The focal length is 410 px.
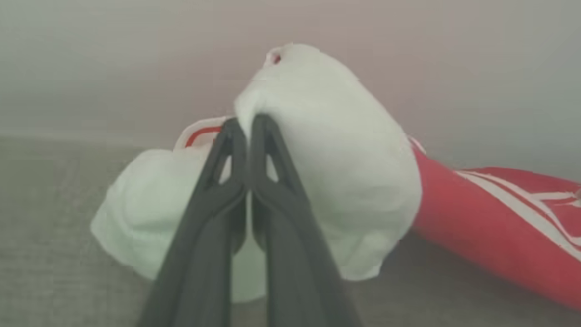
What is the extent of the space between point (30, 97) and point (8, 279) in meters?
0.289

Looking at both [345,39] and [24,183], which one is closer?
[24,183]

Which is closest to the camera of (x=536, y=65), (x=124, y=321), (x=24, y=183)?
(x=124, y=321)

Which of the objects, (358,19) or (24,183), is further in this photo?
(358,19)

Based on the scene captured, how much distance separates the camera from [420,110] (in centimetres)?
44.9

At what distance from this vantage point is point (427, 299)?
0.704 ft

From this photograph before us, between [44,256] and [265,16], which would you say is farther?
[265,16]

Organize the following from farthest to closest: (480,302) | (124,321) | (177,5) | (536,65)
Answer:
(536,65), (177,5), (480,302), (124,321)

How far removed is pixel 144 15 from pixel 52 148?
6.63 inches

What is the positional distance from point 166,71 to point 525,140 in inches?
16.73

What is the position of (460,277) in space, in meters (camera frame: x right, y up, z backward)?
(0.090, -0.059, -0.232)

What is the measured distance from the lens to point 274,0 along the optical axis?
0.333m

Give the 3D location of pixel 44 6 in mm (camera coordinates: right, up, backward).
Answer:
(-207, 131, -312)

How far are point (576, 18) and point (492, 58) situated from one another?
8.3cm

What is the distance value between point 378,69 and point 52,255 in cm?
32.4

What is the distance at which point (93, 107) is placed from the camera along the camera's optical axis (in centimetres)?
39.4

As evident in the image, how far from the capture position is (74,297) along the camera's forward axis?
15.9cm

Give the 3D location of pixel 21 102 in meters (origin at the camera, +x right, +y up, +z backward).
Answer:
(-0.266, 0.058, -0.377)

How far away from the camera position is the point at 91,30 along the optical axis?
333 millimetres

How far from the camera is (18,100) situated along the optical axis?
377 millimetres

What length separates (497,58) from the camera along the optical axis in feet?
1.344

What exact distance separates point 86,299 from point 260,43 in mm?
265

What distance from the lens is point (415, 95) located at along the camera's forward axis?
432 mm
